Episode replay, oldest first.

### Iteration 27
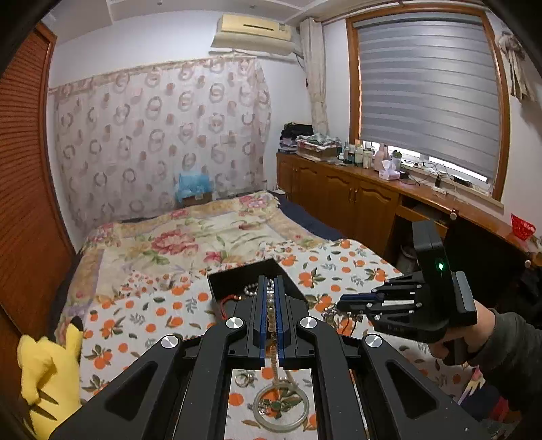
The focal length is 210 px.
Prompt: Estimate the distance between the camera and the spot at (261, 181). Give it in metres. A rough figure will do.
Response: about 2.3 m

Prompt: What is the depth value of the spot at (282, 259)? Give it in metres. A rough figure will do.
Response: about 0.5 m


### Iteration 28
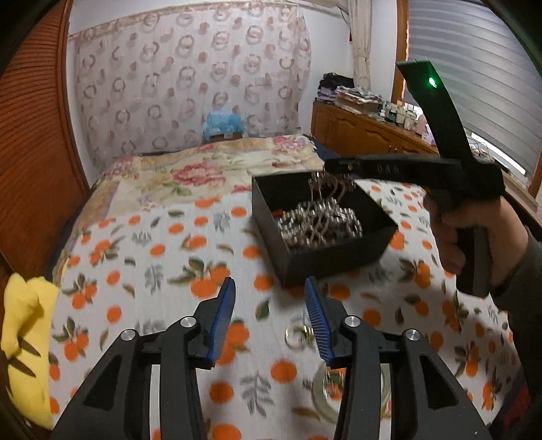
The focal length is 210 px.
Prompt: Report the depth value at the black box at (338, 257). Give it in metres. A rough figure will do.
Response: about 0.2 m

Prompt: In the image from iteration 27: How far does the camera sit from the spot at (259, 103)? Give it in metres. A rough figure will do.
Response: about 1.9 m

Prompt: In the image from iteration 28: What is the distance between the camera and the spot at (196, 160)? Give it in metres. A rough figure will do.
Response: about 1.1 m


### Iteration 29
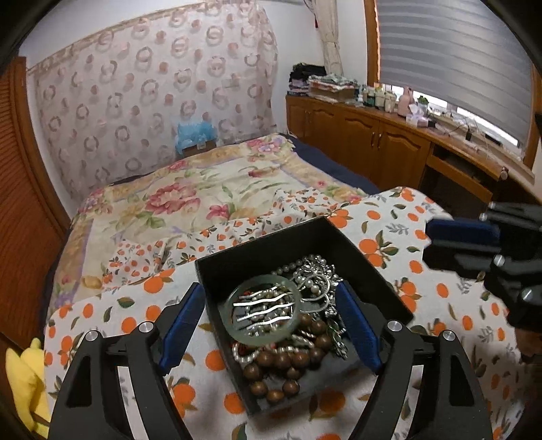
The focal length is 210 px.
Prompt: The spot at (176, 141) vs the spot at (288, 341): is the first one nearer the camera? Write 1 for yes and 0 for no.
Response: 0


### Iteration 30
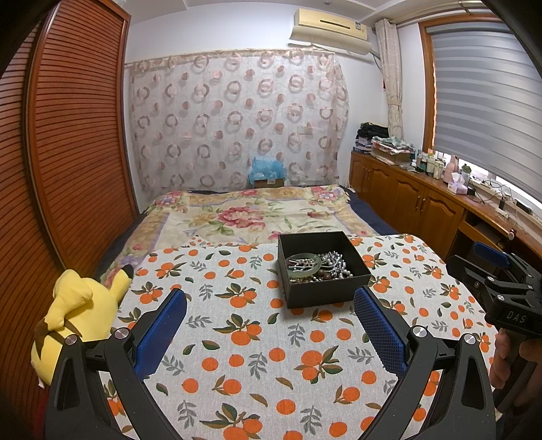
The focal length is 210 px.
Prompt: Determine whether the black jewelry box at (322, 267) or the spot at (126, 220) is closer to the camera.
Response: the black jewelry box at (322, 267)

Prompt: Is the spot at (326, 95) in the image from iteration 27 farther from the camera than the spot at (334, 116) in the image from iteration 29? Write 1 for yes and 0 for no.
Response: 1

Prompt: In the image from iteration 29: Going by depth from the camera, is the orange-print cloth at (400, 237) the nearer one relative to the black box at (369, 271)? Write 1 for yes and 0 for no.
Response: 0

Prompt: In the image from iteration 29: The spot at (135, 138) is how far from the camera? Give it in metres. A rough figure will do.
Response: about 1.4 m

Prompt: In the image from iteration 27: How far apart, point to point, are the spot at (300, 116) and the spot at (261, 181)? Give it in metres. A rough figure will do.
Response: about 1.0 m

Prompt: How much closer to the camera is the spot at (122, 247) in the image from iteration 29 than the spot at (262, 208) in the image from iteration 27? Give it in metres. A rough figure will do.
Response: 0.8 m

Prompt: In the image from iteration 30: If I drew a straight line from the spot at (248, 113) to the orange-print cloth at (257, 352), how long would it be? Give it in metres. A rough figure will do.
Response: about 2.1 m

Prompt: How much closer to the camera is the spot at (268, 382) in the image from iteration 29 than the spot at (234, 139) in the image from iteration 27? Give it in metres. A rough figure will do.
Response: 1.9 m

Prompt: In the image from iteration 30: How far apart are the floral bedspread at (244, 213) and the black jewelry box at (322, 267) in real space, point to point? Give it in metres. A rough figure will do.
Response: about 0.9 m

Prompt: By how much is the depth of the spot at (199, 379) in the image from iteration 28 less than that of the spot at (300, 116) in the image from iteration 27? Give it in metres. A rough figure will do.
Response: 2.1 m

